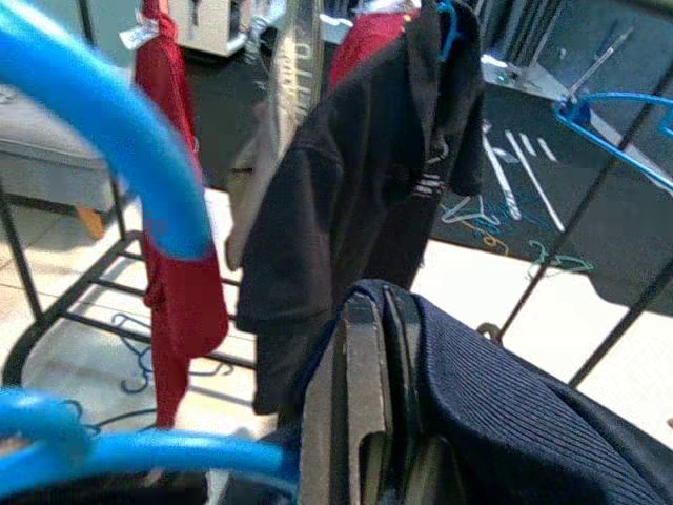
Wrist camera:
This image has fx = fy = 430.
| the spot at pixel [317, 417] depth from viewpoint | 7.0 cm |
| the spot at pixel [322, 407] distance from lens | 7.1 cm |
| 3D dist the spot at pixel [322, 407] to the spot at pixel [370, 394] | 0.9 cm |
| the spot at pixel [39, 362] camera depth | 87.9 cm |
